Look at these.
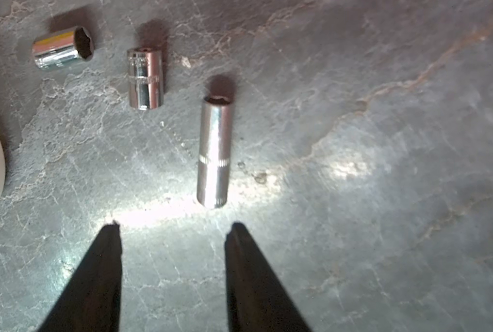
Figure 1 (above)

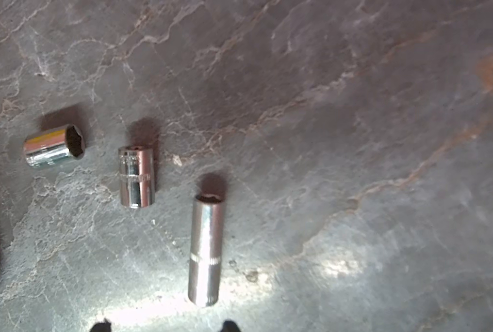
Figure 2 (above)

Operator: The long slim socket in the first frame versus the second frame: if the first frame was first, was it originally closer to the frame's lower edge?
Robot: no
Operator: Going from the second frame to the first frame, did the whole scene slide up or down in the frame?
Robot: up
